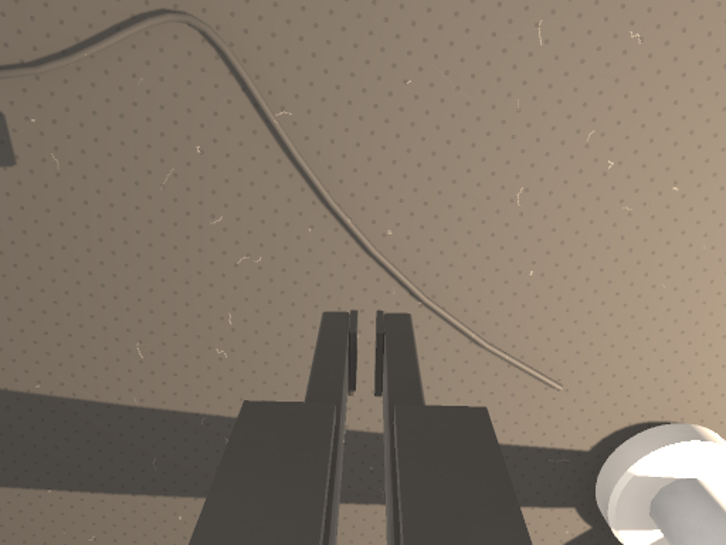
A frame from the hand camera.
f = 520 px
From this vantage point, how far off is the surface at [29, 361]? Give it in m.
0.297
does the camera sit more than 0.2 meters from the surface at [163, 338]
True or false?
True
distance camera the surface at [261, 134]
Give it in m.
0.259
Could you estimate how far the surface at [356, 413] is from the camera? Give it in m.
0.316
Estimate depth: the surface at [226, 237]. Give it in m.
0.277
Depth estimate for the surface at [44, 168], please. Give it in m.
0.262
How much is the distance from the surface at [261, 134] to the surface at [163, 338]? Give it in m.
0.127
